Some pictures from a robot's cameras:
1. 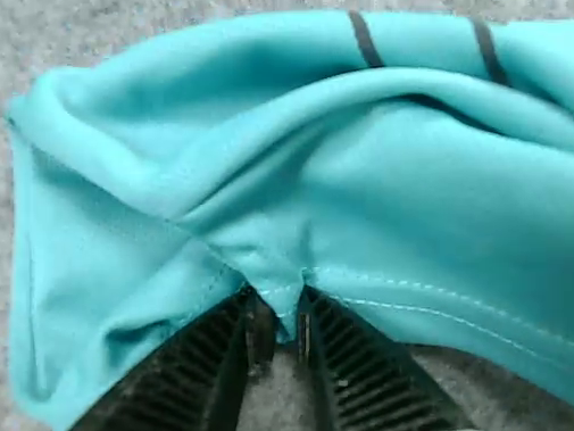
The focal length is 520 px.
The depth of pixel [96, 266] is 128 millimeters.
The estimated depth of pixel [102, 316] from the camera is 126 millimeters.
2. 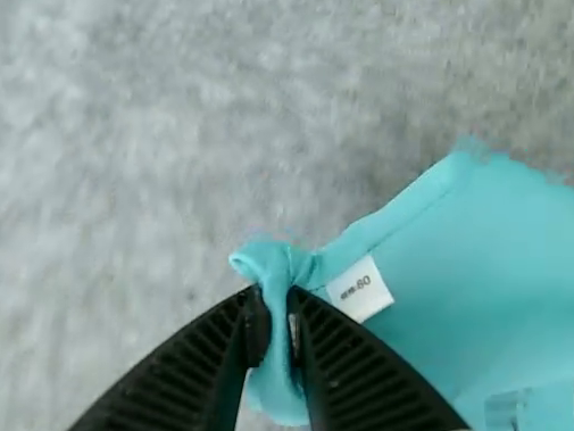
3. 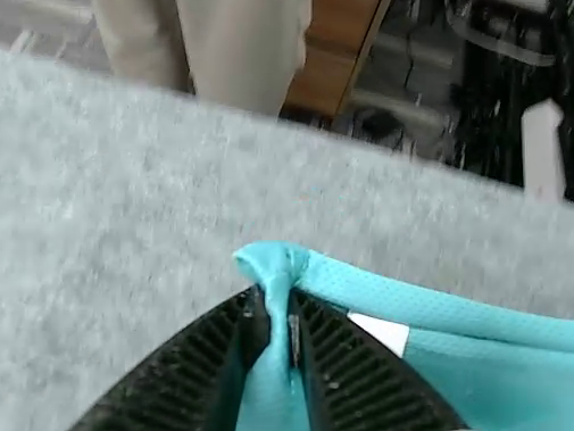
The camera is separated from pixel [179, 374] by 96 millimeters.
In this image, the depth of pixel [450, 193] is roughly 311 millimeters.
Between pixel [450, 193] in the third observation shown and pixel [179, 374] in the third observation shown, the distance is 249 millimeters.
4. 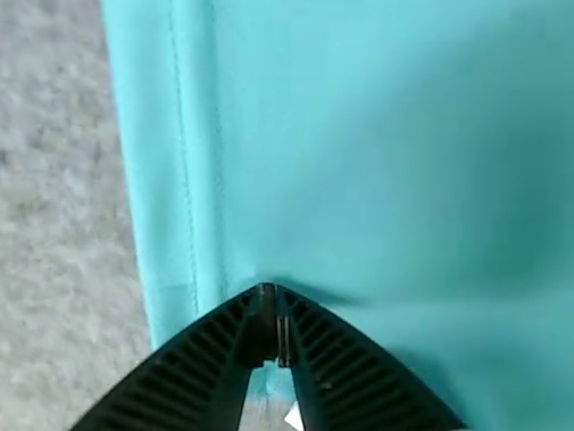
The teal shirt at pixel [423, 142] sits 112 millimeters from the camera.
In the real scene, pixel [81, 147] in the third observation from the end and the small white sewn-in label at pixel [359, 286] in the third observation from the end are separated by 90 millimeters, point to point.
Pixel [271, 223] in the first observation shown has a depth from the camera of 125 millimeters.
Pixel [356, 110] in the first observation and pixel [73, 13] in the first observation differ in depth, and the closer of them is pixel [356, 110] in the first observation.
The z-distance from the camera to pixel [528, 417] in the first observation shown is 131 millimeters.
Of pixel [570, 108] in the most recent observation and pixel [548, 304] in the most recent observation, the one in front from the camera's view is pixel [570, 108] in the most recent observation.
